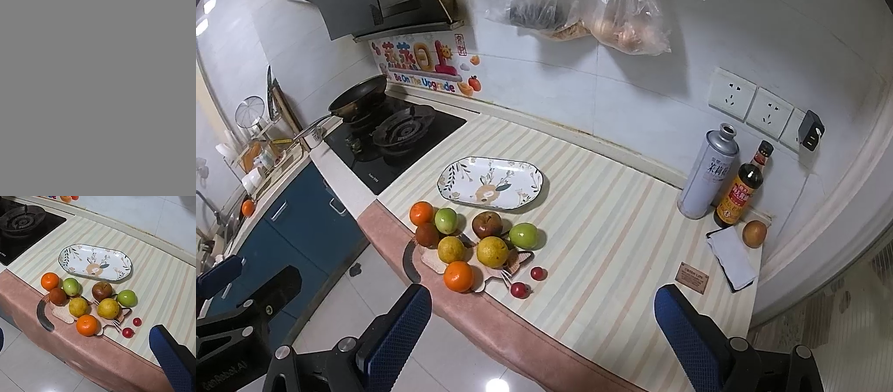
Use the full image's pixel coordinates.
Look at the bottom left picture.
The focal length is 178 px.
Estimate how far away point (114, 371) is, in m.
0.43
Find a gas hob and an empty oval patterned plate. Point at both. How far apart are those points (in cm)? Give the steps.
Gas hob: pixel (10, 224), depth ≈ 84.7 cm
Empty oval patterned plate: pixel (95, 263), depth ≈ 68.2 cm
Difference in the image plane ≈ 46.1 cm
Depth difference = 84.7 − 68.2 = 16.5 cm
Total distance = √(difference in the image plane² + depth difference²) = √(46.1² + 16.5²) = 49.0 cm
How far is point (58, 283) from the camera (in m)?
0.63
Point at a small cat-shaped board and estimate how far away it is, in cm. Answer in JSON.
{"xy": [62, 314], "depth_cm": 55.3}
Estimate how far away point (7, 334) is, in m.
1.29
